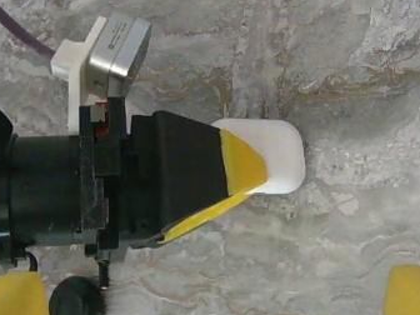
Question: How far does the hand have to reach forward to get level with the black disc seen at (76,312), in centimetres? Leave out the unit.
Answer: 18.2

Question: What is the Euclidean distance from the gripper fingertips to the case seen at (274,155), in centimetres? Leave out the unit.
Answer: 19.3

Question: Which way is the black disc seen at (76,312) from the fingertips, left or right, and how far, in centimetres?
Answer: 9.9 to the left

